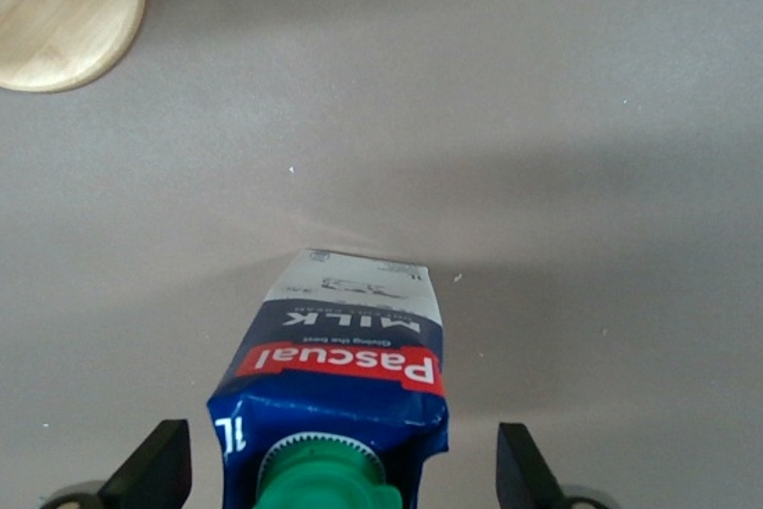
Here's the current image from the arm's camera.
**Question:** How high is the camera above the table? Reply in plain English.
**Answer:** It's 31cm up.

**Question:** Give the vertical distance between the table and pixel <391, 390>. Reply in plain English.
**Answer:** It's 17cm up.

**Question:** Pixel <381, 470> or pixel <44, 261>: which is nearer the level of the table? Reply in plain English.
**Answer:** It's pixel <44, 261>.

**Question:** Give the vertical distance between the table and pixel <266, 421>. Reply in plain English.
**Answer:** Its height is 19cm.

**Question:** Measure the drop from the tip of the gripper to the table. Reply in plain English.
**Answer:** The drop is 16cm.

